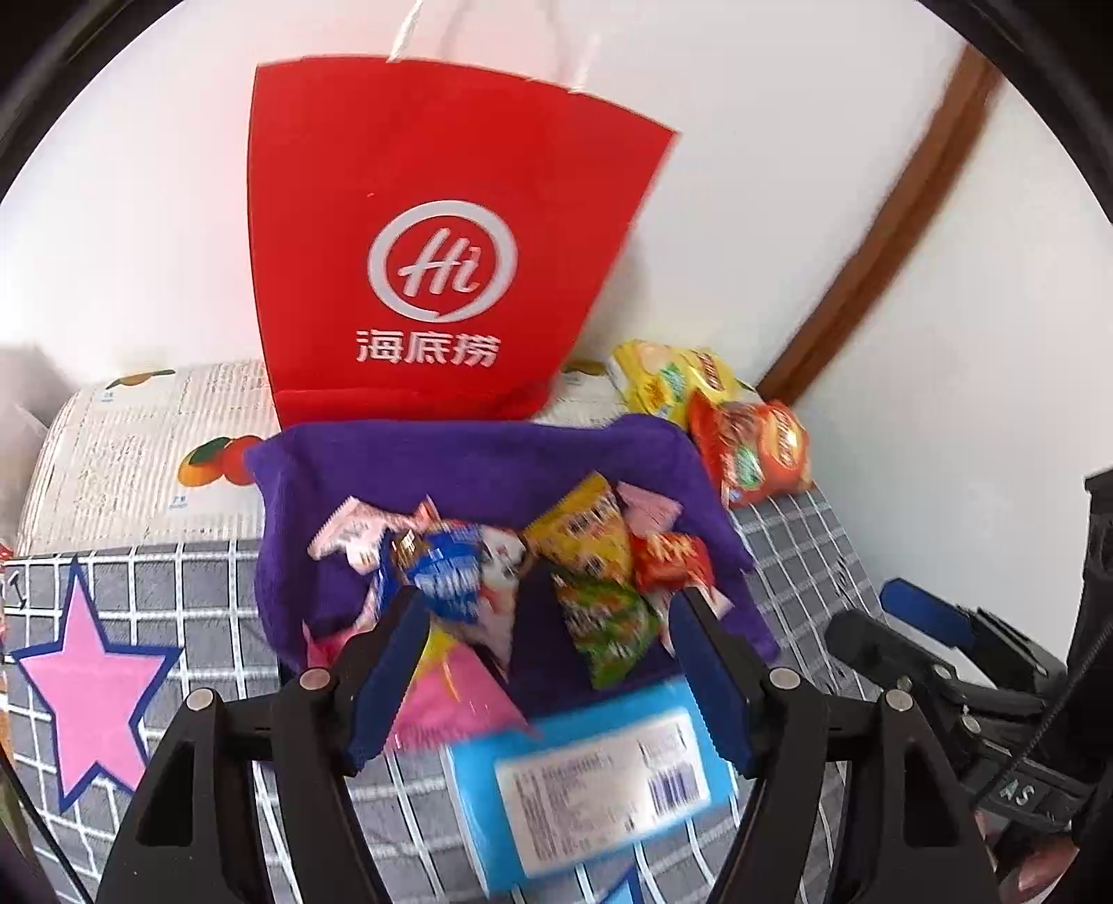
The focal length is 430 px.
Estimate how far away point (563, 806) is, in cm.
16.2
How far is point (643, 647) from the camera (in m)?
0.267
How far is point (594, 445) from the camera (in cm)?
35.4
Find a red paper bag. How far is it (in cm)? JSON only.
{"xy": [432, 244], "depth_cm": 20.0}
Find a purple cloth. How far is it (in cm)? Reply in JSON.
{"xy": [453, 466], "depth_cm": 30.8}
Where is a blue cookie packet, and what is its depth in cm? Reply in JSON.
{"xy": [446, 571], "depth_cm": 20.7}
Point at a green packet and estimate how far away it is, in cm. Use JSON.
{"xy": [609, 626], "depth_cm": 24.7}
